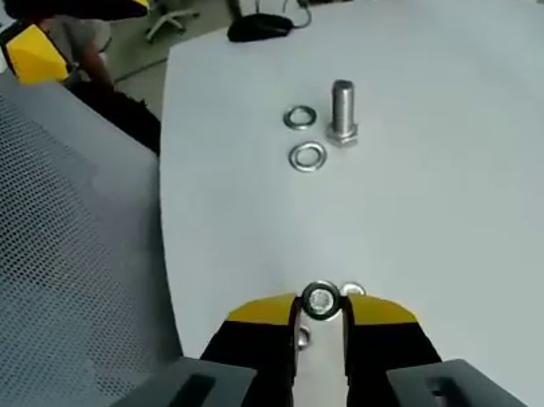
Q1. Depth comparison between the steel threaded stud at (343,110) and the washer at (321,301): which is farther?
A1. The steel threaded stud

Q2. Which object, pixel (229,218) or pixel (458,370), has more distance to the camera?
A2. Pixel (229,218)

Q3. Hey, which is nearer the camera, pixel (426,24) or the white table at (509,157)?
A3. The white table at (509,157)

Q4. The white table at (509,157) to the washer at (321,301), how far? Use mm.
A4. 258 mm

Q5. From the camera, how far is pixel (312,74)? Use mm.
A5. 334 mm

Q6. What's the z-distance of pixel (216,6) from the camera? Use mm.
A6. 2330 mm

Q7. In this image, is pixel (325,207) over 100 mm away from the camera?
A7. Yep

